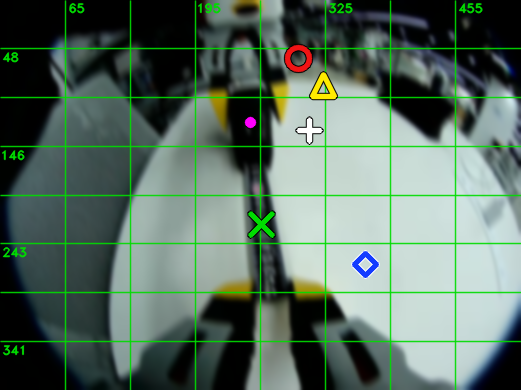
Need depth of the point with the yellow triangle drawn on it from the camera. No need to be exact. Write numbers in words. forty-three centimetres
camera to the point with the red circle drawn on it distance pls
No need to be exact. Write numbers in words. three hundred four centimetres
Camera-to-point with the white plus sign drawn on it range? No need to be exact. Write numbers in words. twenty-five centimetres
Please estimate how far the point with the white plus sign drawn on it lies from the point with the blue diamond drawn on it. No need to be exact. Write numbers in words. twenty-one centimetres
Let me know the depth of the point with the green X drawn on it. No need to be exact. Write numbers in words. fifteen centimetres
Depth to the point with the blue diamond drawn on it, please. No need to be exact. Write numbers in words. thirteen centimetres
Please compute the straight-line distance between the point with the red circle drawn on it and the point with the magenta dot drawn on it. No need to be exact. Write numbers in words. four hundred forty-six centimetres
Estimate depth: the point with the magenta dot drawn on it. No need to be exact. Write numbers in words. sixteen centimetres
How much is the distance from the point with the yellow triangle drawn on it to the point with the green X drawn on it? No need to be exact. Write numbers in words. fifty-one centimetres
